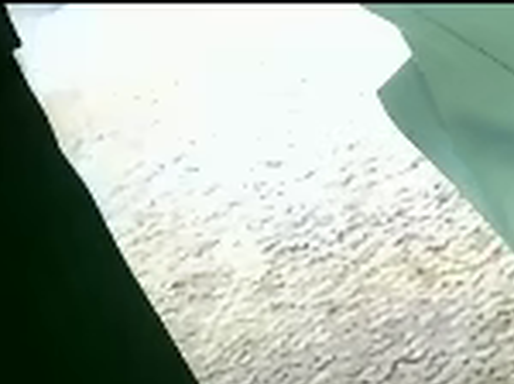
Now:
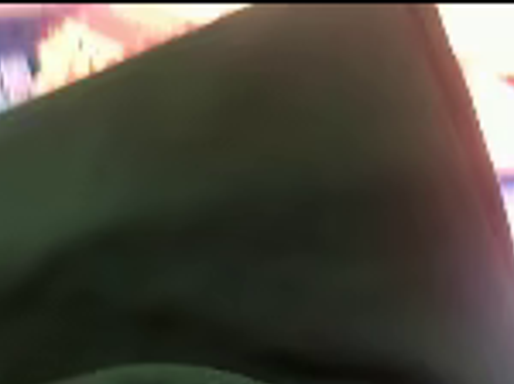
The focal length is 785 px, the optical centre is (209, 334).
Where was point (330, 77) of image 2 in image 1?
out of view
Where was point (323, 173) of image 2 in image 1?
out of view
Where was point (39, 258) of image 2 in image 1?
out of view
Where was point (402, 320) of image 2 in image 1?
out of view
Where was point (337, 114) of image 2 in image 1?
out of view
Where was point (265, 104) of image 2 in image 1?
out of view
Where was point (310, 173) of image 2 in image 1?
out of view
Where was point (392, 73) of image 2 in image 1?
out of view
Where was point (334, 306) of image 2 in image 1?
out of view
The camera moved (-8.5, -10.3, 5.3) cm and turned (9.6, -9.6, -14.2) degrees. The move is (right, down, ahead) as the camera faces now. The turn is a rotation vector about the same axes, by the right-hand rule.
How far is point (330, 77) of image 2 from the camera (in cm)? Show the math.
Match in image 1: out of view, so can't triangulate
Depth ≈ 19.7 cm
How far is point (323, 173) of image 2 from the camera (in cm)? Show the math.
Match in image 1: out of view, so can't triangulate
Depth ≈ 19.5 cm
